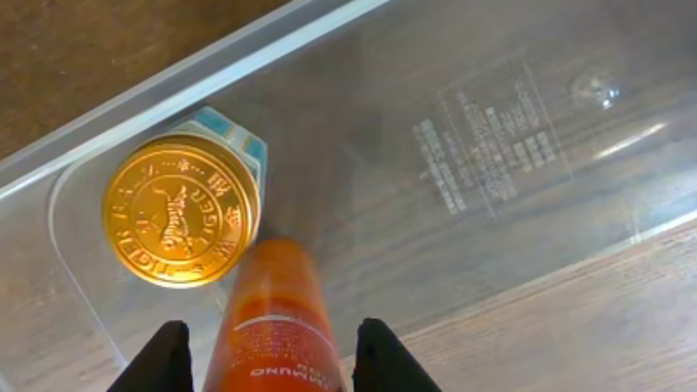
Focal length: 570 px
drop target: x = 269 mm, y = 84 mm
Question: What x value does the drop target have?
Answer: 269 mm

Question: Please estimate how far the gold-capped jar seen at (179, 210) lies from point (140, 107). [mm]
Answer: 61

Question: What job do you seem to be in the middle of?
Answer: I seem to be placing an orange container into a clear bin or picking it out of it.

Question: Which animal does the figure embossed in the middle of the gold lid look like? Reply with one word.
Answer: Tiger

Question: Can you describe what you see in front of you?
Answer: A clear plastic bin sits on a brown, wood-like surface, with a small gold-lidded jar inside it near one end. A shiny orange container with pale lettering is next to the jar, between two dark gripper fingers at the bottom of the view. The rest of the bin looks empty apart from some faint markings on its base.

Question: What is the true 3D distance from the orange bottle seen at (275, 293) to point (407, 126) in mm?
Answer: 90

